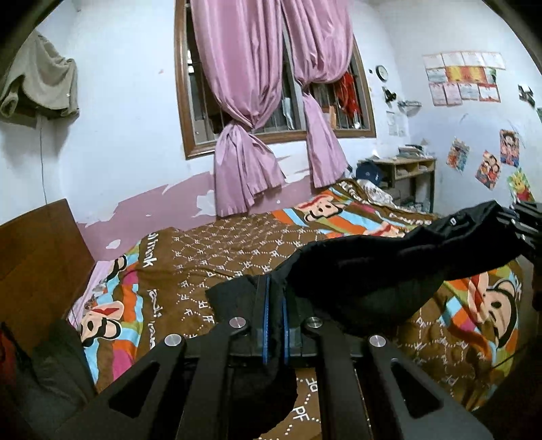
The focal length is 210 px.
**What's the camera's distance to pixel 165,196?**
1.171 m, roughly.

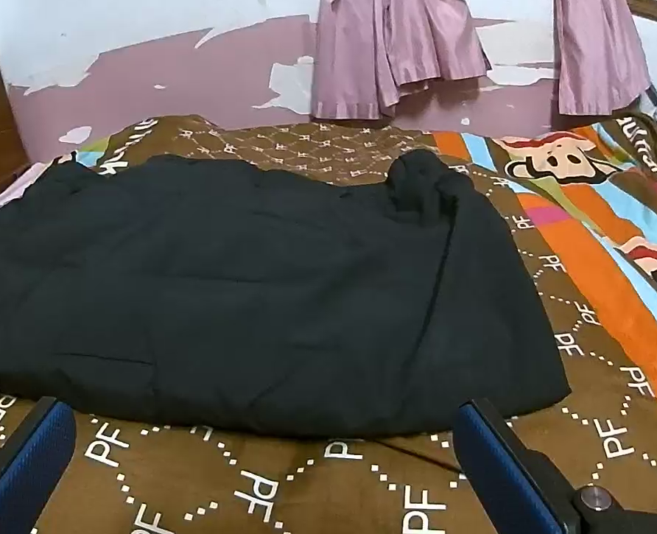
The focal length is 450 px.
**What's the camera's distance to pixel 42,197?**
0.399 m, roughly.

